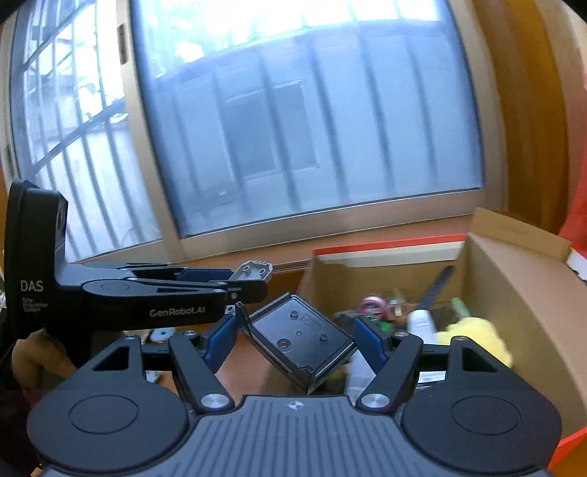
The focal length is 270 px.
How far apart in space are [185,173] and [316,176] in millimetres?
279

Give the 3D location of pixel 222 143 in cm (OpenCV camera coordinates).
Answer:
(-15.0, -22.6, 51.4)

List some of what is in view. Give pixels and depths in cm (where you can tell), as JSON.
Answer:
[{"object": "black plastic cover", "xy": [301, 339], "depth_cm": 13.0}, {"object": "grey plate", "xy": [255, 270]}, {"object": "white tube", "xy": [420, 319], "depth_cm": 29.2}, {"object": "pink roll", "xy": [372, 305], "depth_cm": 38.4}, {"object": "black strap", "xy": [437, 286], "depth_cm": 34.8}]

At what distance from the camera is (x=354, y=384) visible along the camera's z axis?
0.222m

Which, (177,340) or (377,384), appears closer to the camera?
(377,384)

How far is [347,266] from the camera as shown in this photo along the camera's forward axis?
415 mm

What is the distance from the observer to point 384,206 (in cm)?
49.6

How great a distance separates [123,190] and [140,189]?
0.069 metres

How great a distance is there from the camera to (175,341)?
0.085 m

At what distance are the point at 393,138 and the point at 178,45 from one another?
0.501 meters

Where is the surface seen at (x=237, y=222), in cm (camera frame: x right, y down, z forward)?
(-12.5, -6.9, 57.4)

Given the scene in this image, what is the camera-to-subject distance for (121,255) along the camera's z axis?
0.621 metres

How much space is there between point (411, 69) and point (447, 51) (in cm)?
9.8

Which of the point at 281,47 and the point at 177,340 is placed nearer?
the point at 177,340

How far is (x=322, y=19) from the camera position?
39.0 cm

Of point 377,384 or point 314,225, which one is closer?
point 377,384

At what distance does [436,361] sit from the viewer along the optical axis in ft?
0.262

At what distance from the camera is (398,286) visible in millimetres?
408
